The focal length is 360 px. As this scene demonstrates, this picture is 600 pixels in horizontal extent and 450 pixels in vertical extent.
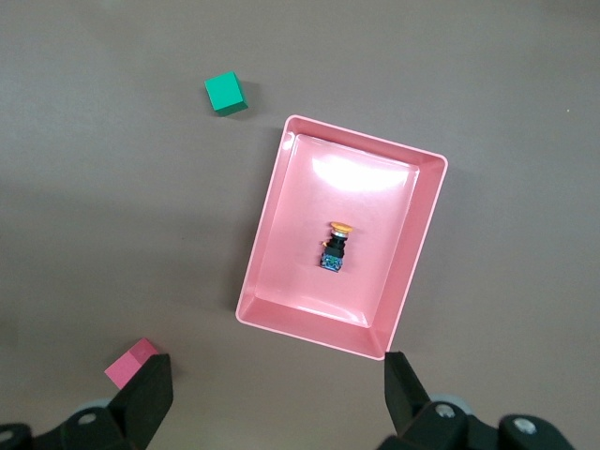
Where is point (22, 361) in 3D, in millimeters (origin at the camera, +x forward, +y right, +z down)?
(685, -532, 257)

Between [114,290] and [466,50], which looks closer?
[466,50]

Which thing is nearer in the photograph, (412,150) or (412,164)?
(412,150)

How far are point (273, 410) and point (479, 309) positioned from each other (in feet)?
1.369

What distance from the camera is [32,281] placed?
665mm

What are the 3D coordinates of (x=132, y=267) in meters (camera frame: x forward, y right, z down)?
(0.654, -0.307, 0.075)

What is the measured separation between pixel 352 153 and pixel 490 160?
232mm

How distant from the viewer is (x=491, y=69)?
58.6 cm

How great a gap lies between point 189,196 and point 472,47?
53.2 centimetres

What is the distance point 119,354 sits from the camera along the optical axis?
0.675 meters

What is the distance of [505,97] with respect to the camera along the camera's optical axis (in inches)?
23.25

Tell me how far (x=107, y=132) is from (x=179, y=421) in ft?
1.800

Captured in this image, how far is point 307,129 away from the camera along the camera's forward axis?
0.572 m

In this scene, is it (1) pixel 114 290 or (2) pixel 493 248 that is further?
(1) pixel 114 290

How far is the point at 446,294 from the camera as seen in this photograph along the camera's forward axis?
633 millimetres

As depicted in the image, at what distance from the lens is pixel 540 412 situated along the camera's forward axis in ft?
2.133

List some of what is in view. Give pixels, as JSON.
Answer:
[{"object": "tray", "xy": [266, 234]}]

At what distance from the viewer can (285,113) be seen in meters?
0.610
